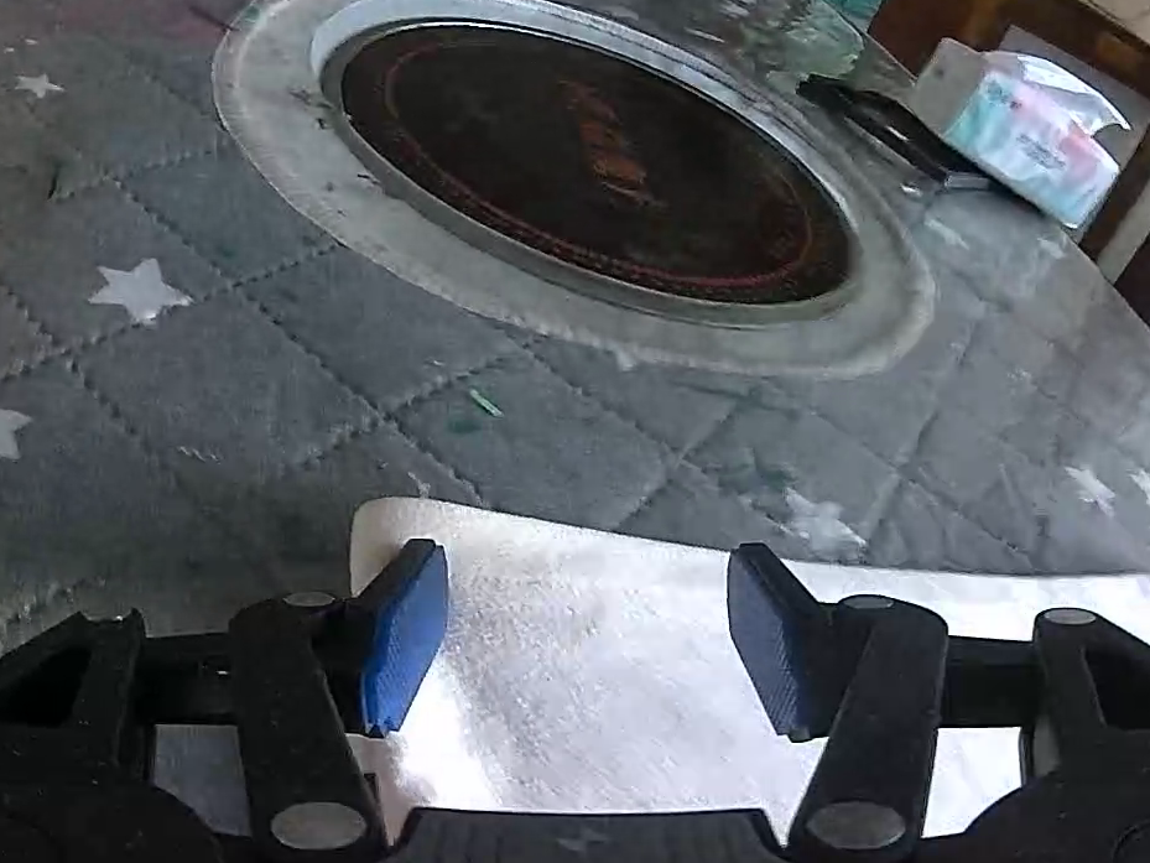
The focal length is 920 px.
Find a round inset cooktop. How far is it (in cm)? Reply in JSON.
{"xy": [565, 147], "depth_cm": 36.4}
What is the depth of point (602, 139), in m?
0.383
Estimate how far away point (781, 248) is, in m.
0.362
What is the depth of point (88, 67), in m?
0.281
